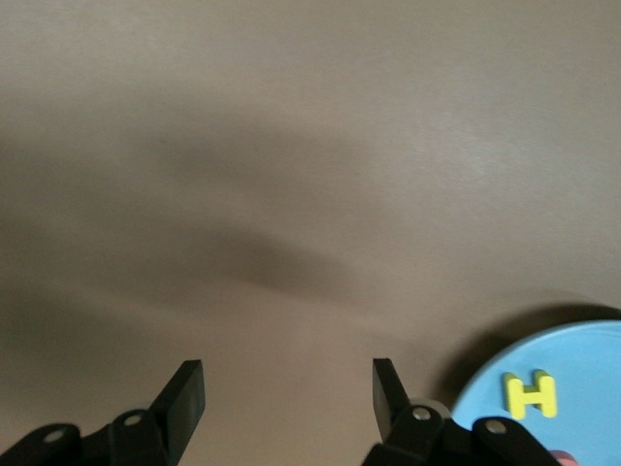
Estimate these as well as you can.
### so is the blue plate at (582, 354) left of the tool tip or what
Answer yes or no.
no

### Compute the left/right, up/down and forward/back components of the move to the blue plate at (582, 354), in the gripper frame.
0.194m to the right / 0.032m down / 0.083m forward

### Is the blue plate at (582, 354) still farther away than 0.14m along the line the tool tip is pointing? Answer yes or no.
no

